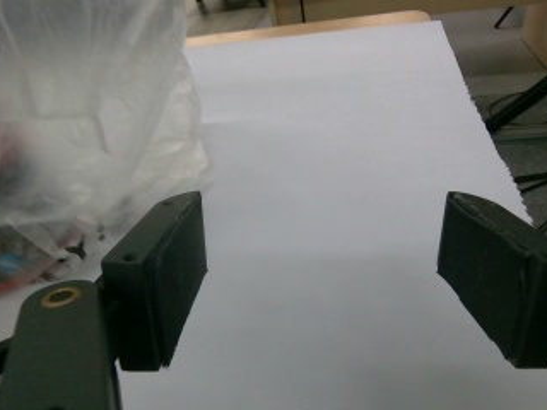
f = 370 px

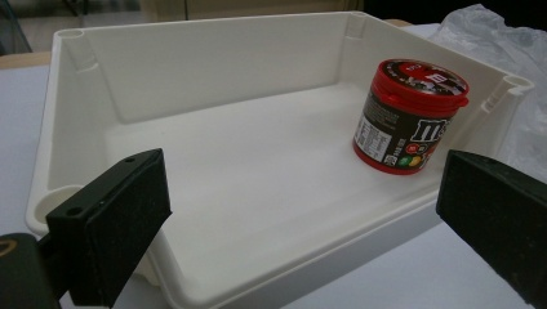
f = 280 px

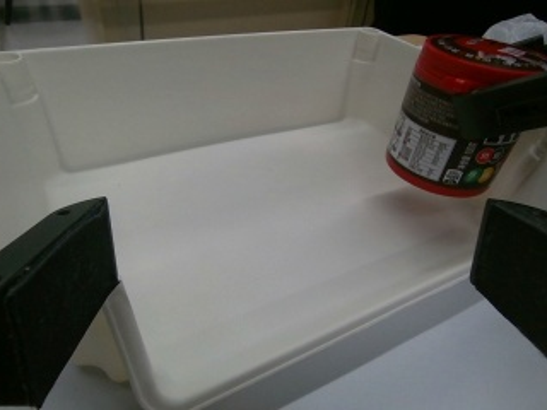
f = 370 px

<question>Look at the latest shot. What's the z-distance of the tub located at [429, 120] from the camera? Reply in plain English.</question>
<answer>7.9 inches, roughly.</answer>
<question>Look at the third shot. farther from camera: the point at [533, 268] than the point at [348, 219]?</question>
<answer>Nope.</answer>
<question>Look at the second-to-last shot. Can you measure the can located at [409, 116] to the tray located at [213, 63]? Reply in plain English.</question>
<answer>7.1 inches or so.</answer>
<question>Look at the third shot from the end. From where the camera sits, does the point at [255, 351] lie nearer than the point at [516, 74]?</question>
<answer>Yep.</answer>
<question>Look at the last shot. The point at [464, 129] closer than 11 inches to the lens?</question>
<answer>Yep.</answer>
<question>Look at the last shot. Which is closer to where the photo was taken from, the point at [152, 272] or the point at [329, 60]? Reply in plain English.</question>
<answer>The point at [152, 272] is closer.</answer>
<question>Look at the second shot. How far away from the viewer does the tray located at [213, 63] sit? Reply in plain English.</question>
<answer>It's roughly 10.5 inches from the lens.</answer>
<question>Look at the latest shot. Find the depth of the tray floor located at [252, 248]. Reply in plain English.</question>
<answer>The depth is 8.8 inches.</answer>
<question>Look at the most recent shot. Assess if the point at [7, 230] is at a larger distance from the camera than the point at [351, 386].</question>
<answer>Nope.</answer>
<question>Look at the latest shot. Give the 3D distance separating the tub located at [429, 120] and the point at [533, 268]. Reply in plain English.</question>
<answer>About 5.5 inches.</answer>
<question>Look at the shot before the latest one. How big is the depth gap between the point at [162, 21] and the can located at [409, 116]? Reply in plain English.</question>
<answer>Roughly 47.1 inches farther from the camera.</answer>
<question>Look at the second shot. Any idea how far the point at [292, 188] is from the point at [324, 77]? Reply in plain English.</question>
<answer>6.9 inches or so.</answer>
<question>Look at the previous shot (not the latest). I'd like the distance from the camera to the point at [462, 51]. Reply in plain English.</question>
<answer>It's about 10.2 inches away.</answer>
